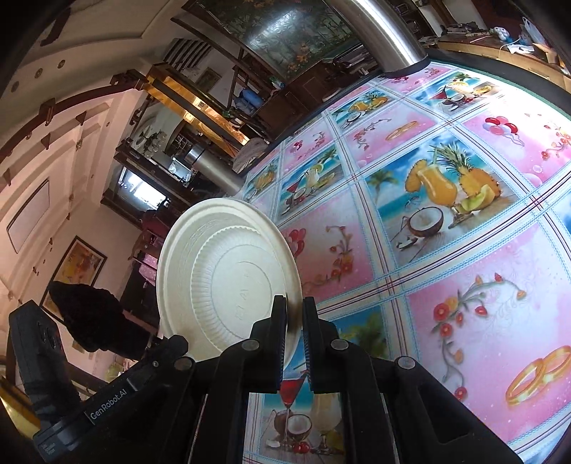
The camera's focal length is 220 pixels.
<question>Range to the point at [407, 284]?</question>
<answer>146 millimeters</answer>
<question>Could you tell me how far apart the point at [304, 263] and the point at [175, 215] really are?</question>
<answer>3362 millimeters</answer>
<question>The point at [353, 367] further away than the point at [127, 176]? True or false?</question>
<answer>false</answer>
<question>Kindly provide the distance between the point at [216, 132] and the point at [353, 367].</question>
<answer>3605 millimeters</answer>
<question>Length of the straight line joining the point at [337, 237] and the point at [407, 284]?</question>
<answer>95 millimeters</answer>
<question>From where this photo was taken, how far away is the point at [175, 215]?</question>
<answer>3030 millimeters</answer>
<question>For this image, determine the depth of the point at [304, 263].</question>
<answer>239 millimeters</answer>
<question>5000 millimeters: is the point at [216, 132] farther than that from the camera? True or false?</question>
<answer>false</answer>
